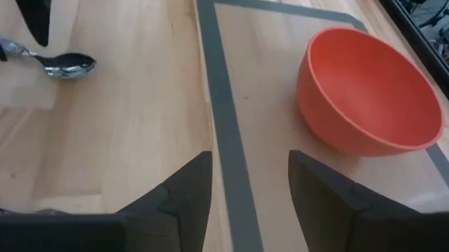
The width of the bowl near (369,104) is fourteen centimetres.
